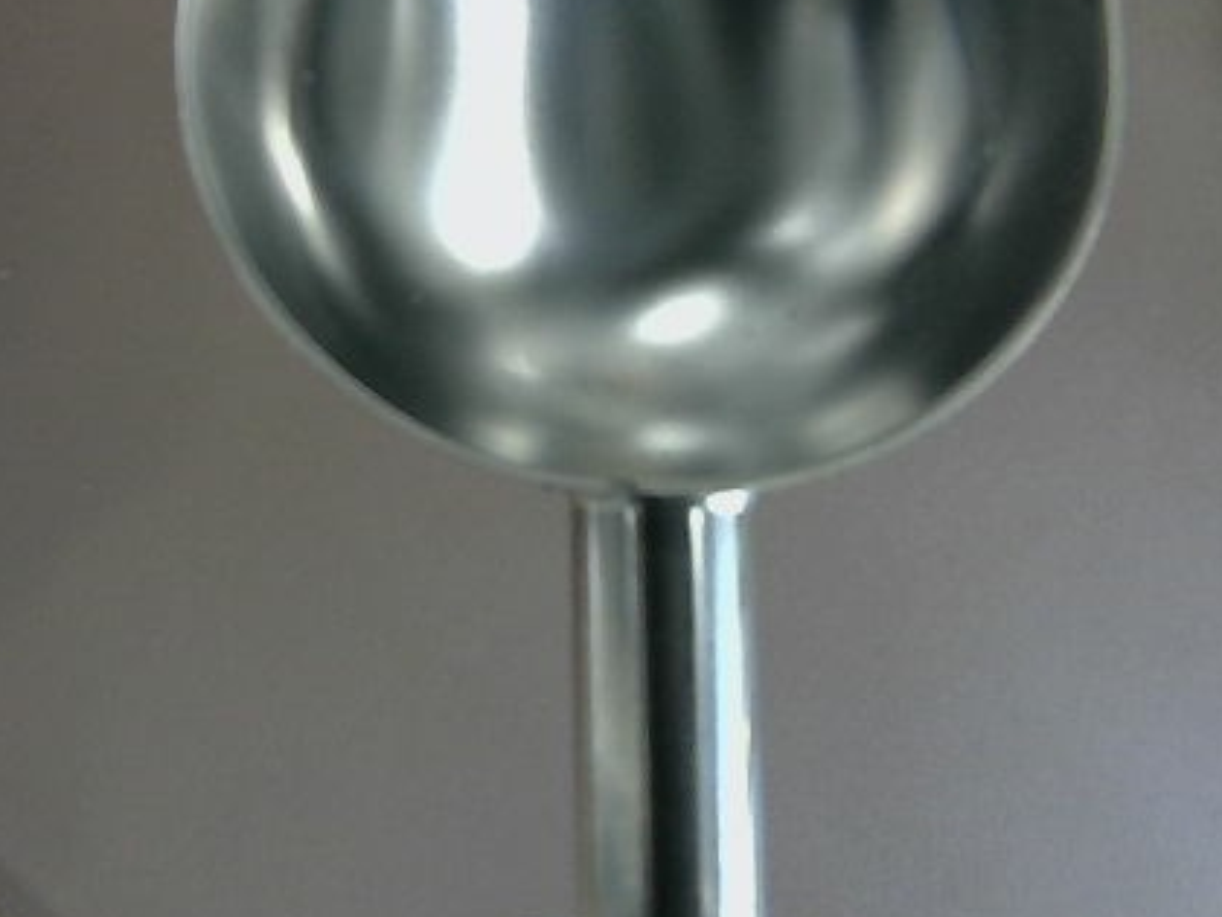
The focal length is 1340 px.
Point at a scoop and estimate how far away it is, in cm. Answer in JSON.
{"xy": [647, 82], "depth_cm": 13.2}
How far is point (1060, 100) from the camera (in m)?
0.131
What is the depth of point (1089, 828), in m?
0.366
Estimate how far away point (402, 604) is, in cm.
33.9
